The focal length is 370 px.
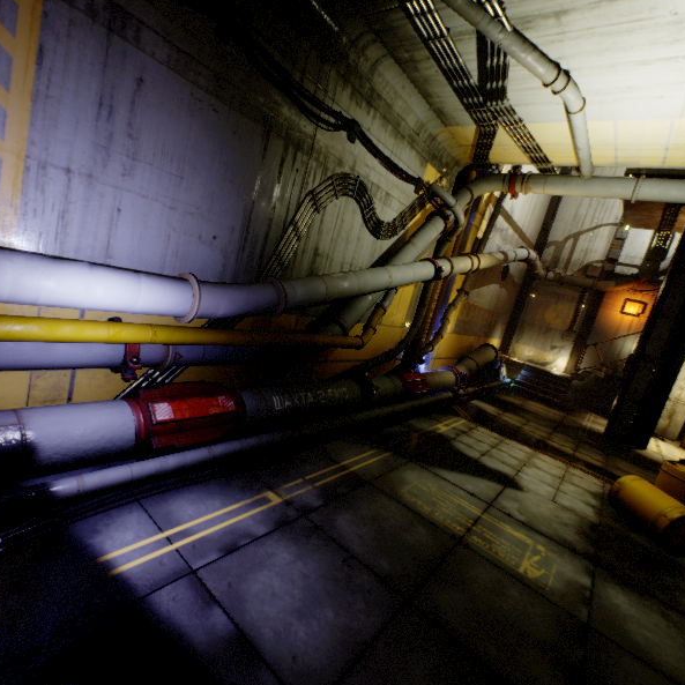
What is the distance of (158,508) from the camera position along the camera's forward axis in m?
4.05

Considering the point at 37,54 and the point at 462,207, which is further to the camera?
the point at 462,207

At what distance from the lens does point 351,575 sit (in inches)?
153

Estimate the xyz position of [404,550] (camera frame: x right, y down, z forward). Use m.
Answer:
(0.75, 2.51, 4.49)

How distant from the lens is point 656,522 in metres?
6.19

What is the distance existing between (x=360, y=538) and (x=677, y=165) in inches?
398

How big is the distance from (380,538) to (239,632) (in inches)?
81.1

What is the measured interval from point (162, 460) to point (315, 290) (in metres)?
3.36

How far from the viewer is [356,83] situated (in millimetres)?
7058

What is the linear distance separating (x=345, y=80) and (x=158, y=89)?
3.67 m

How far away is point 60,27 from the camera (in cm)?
375

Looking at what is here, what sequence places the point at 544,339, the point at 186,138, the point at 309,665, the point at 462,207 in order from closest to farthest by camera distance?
the point at 309,665 < the point at 186,138 < the point at 462,207 < the point at 544,339

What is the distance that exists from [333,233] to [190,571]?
639cm

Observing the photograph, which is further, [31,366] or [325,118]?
[325,118]

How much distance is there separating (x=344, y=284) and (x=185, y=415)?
346 cm

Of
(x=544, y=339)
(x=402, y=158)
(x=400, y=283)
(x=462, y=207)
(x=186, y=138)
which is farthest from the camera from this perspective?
(x=544, y=339)

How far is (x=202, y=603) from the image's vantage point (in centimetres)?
313

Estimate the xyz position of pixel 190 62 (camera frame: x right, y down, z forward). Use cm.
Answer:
(-198, -364, 477)

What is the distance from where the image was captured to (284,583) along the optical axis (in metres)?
3.55

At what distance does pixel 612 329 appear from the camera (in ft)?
61.1

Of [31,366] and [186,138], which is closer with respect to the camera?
[31,366]

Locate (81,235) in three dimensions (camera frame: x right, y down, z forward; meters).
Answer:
(-3.17, -1.30, 4.43)

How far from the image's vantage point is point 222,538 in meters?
3.88
